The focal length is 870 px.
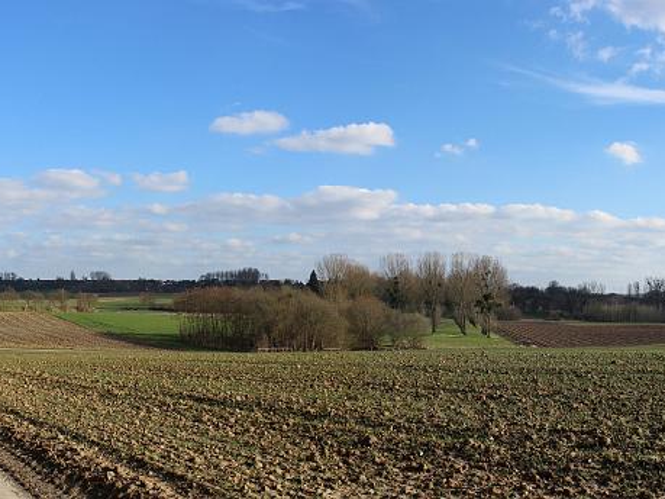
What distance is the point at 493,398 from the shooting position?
2198 centimetres

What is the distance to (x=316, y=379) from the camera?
2923 cm

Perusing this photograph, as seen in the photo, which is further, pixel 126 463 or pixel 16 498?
pixel 126 463

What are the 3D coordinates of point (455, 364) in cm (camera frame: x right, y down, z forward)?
(509, 476, 3605)

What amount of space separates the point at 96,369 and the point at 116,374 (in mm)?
4524

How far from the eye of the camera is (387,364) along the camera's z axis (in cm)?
3756

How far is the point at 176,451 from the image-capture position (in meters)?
13.1

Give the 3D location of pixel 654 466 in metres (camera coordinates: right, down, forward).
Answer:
(4.54, 3.06, 12.35)

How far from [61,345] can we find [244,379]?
173 ft

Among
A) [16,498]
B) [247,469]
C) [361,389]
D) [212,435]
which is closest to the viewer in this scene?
[16,498]

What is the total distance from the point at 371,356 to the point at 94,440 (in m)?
37.1

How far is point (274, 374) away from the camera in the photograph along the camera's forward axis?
31746 mm

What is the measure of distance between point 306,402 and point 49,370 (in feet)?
56.5

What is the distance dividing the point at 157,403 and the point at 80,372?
13827 millimetres

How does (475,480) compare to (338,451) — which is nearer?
(475,480)

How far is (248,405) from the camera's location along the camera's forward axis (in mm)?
20918

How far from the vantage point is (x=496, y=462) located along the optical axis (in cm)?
1303

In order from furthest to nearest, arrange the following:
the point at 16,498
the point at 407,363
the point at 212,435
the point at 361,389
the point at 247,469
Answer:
the point at 407,363 > the point at 361,389 > the point at 212,435 > the point at 247,469 > the point at 16,498

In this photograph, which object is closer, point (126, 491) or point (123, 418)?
point (126, 491)

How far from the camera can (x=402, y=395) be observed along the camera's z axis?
2304cm

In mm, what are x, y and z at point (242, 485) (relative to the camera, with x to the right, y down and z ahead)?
(-1076, 2819, 10427)

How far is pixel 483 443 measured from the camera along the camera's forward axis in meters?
14.7

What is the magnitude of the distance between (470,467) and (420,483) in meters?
1.58
